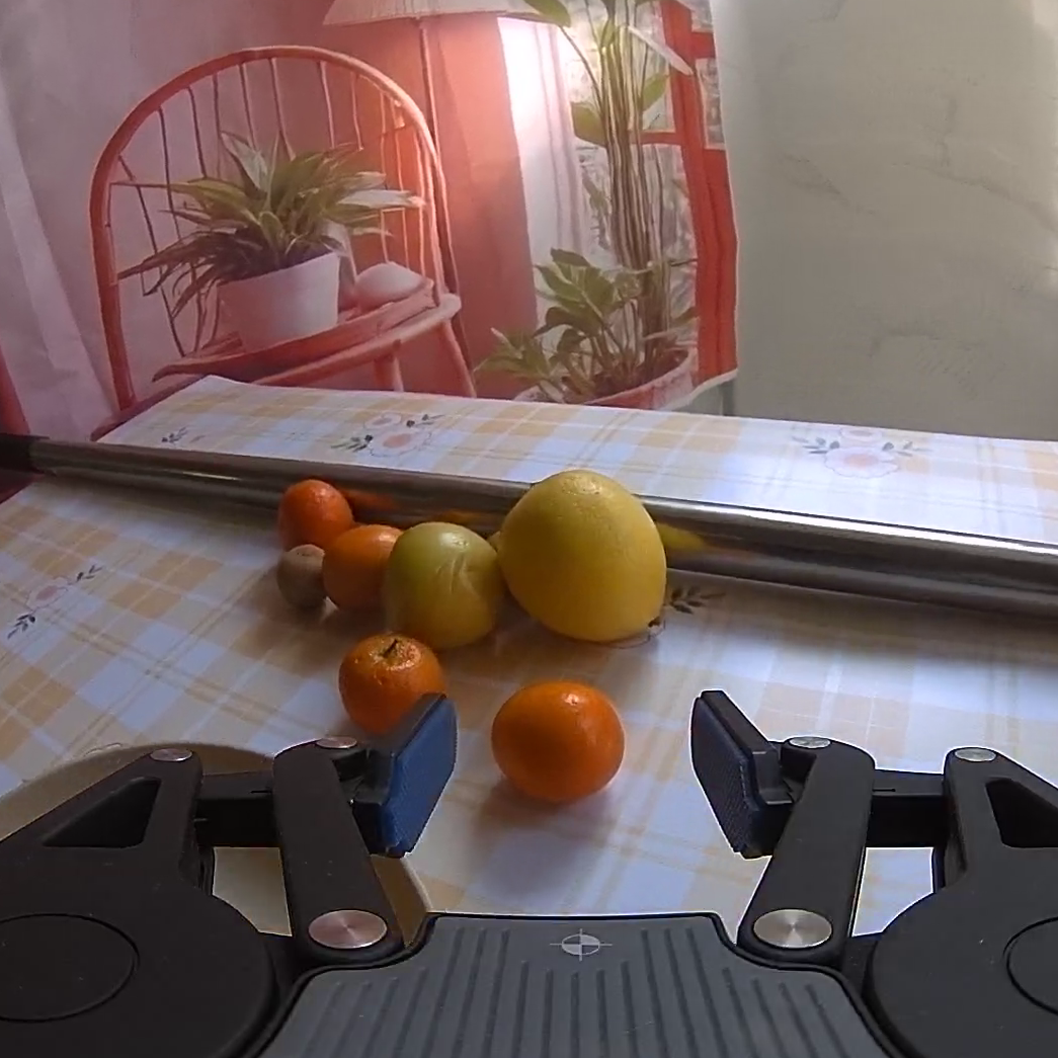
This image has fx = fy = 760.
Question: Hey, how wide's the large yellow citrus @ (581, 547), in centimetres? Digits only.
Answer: 5.4

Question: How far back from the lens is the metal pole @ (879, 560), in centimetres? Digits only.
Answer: 25.3

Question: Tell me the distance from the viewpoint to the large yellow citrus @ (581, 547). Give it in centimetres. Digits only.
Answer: 24.3

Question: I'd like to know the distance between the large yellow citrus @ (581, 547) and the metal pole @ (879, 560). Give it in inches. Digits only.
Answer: 4.2

